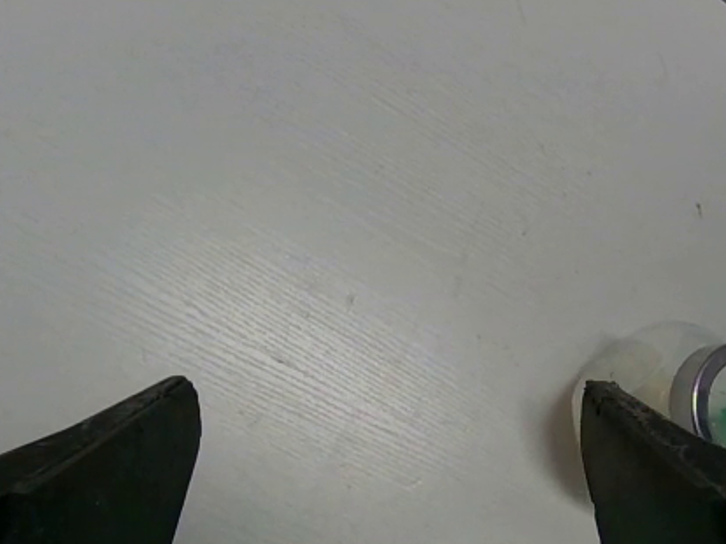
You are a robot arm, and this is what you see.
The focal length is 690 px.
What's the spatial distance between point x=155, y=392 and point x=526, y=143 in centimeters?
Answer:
The distance is about 35.4 cm.
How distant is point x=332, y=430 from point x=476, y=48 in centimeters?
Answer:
Approximately 25.6 cm.
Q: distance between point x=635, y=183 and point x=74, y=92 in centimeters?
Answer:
Straight line: 34.3 cm.
